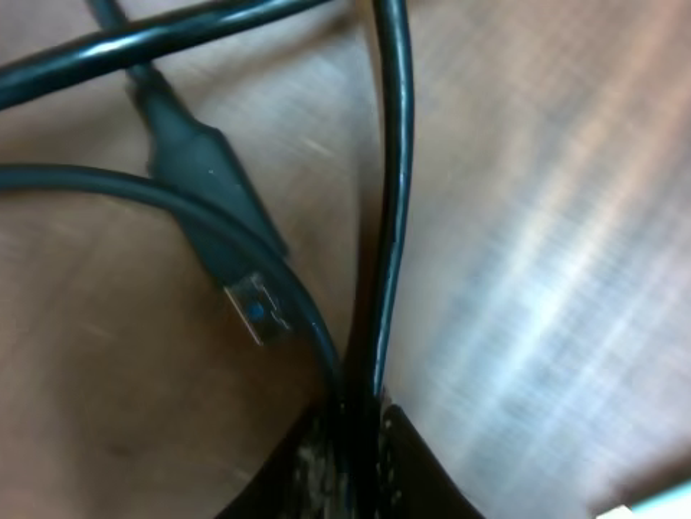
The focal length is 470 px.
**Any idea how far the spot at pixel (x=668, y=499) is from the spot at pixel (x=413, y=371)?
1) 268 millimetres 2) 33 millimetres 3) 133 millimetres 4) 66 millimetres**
4) 66 millimetres

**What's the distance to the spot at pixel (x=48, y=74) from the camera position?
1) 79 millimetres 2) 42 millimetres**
1) 79 millimetres

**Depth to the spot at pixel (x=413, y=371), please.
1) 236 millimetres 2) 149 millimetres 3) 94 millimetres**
3) 94 millimetres

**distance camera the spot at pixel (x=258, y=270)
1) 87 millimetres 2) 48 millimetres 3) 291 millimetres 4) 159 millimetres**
1) 87 millimetres

